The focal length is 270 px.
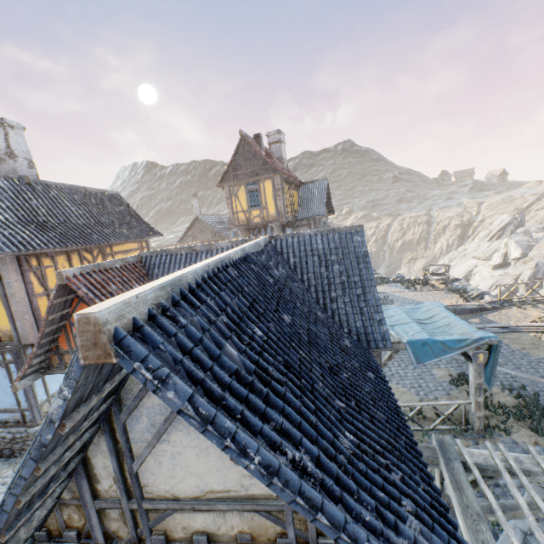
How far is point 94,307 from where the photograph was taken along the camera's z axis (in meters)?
1.71

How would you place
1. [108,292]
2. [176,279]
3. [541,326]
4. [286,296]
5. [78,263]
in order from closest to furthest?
[176,279]
[286,296]
[108,292]
[78,263]
[541,326]

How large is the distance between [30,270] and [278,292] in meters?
9.16

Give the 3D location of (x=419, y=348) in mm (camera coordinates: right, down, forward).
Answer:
(4191, 2186, 7730)

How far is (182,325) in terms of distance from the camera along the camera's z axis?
2.23 metres

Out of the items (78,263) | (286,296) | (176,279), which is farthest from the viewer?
(78,263)

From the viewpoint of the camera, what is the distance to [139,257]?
9617 millimetres

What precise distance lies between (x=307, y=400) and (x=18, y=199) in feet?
43.2

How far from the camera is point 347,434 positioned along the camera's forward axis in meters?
2.89

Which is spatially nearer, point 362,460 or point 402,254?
point 362,460

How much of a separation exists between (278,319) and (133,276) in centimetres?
635

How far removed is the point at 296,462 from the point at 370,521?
0.73m

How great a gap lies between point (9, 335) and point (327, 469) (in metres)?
11.4

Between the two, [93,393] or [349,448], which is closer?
[93,393]

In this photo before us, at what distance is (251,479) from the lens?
275 centimetres

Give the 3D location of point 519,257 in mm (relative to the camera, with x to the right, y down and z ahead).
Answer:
(33448, -1893, 36719)

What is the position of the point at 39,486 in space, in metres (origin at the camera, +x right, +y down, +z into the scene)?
(-1.86, 1.72, 2.18)

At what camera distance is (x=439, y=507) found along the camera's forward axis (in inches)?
114

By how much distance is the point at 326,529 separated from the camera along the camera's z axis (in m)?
1.82

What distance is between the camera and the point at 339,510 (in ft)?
6.49

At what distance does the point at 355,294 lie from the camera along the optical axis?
7688 mm

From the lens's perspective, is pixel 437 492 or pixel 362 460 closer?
pixel 362 460

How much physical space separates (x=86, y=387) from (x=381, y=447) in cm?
316
